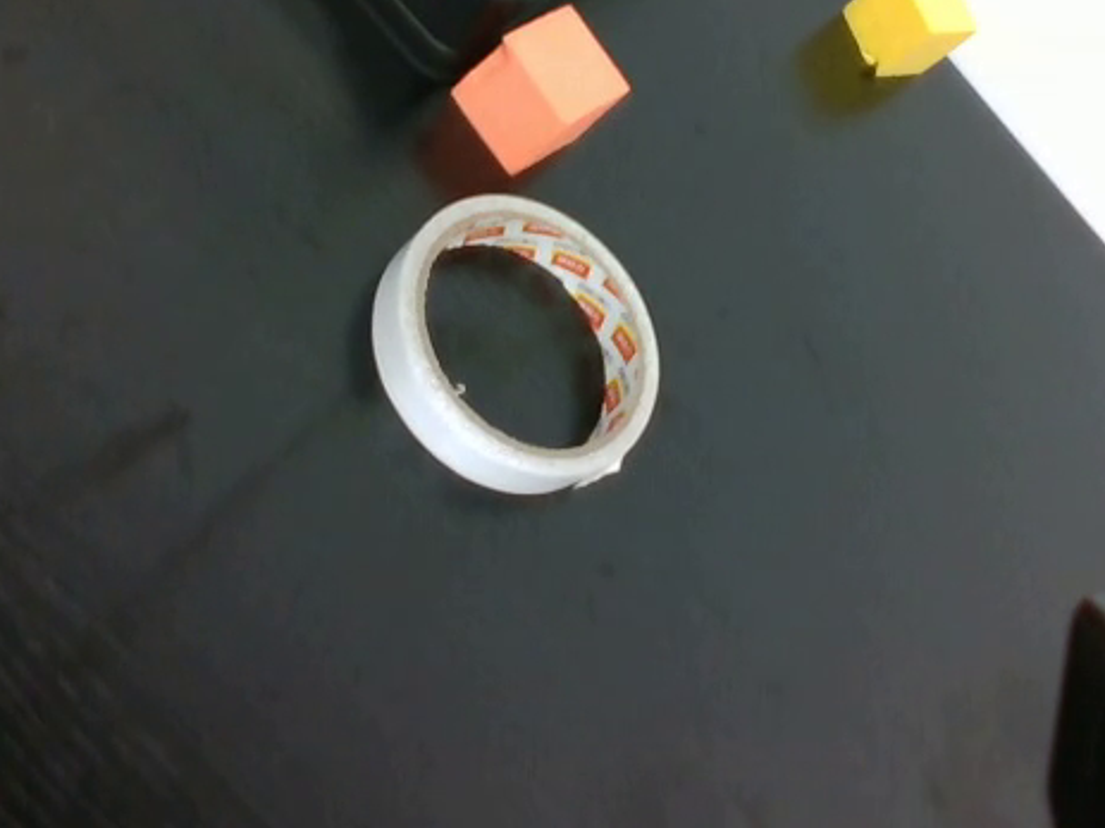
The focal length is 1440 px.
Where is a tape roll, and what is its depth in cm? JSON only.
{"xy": [516, 225], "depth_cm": 48.6}
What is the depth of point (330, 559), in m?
0.41
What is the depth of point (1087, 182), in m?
0.73
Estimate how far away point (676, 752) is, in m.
0.45
